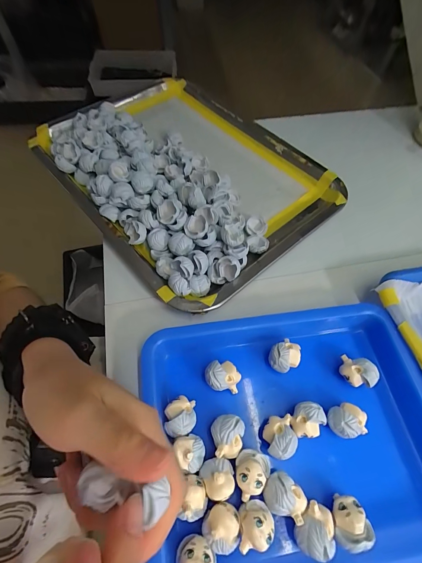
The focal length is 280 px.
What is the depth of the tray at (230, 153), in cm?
35.5
